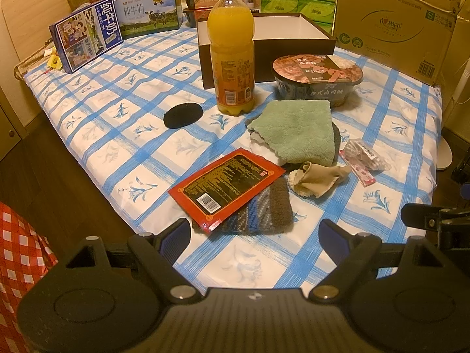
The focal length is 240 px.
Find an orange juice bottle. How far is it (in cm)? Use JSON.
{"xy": [231, 21], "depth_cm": 37.0}
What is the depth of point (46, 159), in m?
1.073
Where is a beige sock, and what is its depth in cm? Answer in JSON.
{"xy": [312, 179], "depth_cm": 36.0}
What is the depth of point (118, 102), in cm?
55.2
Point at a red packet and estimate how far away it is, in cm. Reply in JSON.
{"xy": [216, 191], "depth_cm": 36.1}
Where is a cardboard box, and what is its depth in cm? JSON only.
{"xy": [398, 6], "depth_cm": 53.5}
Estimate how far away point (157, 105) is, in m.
0.537
